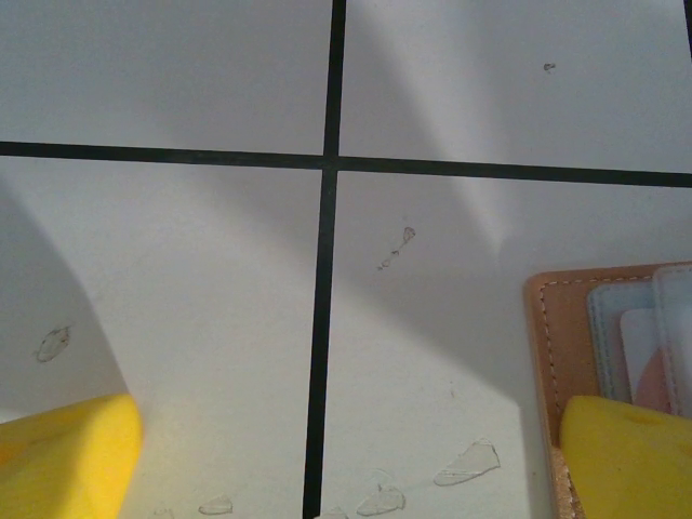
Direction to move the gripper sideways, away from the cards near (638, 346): left.
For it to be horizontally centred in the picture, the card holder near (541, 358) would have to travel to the left.
